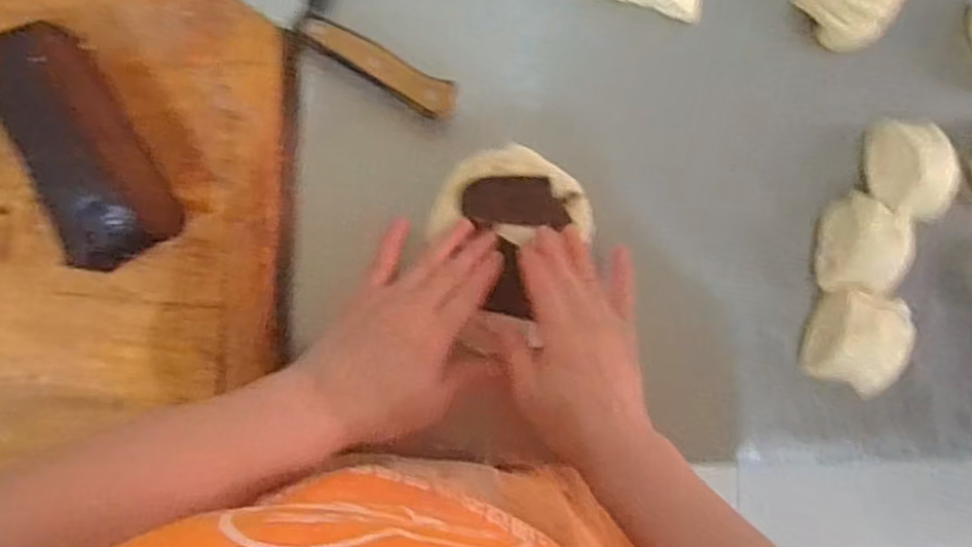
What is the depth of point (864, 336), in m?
0.523
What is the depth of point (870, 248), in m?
0.519
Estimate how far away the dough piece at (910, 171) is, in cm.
54.4
